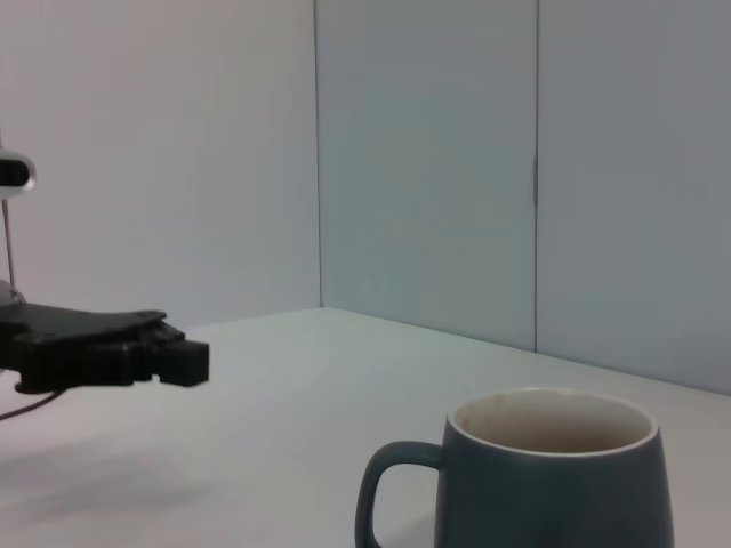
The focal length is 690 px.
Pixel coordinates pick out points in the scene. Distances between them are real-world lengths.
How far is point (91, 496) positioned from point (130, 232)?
469mm

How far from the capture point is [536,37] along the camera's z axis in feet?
2.243

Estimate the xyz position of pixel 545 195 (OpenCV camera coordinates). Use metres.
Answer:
(0.173, -0.081, 0.699)

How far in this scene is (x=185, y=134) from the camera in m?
0.852

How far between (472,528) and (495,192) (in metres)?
0.528

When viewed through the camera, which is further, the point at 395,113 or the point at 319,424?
the point at 395,113

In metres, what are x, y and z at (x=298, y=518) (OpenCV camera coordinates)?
(-0.041, 0.134, 0.382)

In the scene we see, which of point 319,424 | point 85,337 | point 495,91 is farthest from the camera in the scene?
point 495,91

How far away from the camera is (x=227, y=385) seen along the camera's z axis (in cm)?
64.0

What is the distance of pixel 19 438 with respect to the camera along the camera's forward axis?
51.7cm

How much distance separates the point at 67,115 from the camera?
76.8 centimetres

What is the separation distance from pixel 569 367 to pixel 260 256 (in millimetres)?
453

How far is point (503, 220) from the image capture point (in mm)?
745

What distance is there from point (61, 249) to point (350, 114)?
39.0 centimetres

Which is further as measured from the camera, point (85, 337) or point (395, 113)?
point (395, 113)

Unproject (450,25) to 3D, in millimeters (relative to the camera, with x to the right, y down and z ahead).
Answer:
(85, -274, 763)

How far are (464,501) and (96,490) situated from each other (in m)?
0.262

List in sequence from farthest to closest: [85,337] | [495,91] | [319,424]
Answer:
1. [495,91]
2. [319,424]
3. [85,337]

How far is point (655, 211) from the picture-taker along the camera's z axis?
0.614 m

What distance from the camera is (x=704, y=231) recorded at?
58.4 centimetres

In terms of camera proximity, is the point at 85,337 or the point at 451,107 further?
the point at 451,107

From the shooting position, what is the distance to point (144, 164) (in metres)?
0.827

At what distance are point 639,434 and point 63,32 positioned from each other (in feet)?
2.378
